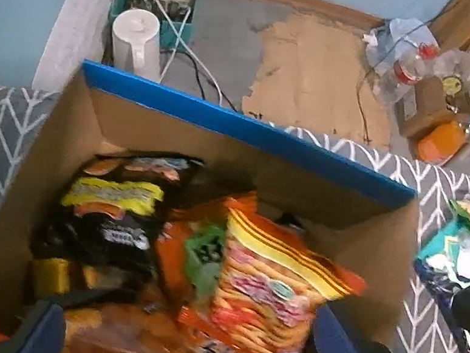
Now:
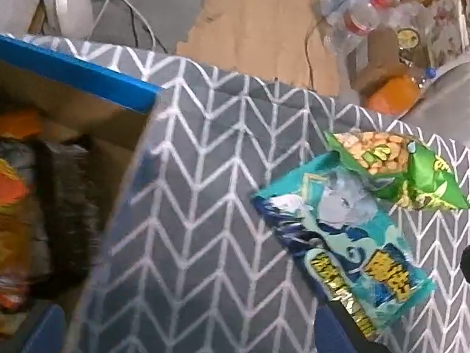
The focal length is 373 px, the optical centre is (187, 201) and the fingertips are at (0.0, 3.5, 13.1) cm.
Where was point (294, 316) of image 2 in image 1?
[439, 350]
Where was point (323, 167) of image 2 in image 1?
[456, 230]
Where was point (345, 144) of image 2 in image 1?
[468, 211]
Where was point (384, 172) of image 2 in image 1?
out of view
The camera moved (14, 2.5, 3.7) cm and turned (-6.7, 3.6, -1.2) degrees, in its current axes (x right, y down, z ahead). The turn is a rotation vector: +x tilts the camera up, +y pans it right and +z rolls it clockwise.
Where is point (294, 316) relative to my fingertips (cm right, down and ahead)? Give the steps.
Match in image 1: (439, 350)
Lens distortion: too large to triangulate
Depth by eye ≈ 27.1 cm
Right of the camera ≈ 8.3 cm
Down from the camera ≈ 8.9 cm
Offset = (right, down, depth) − fingertips = (8.3, 8.9, 27.1) − (0.0, 3.5, 13.1) = (8.3, 5.4, 14.0) cm
Between the fingers? no
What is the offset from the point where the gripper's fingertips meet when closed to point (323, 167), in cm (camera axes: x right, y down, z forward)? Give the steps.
Match in image 1: (456, 230)
Lens distortion: too large to triangulate
Depth by eye ≈ 27.9 cm
Right of the camera ≈ 10.7 cm
Down from the camera ≈ -2.7 cm
Offset = (right, down, depth) − fingertips = (10.7, -2.7, 27.9) − (0.0, 3.5, 13.1) = (10.7, -6.2, 14.8) cm
Between the fingers? no
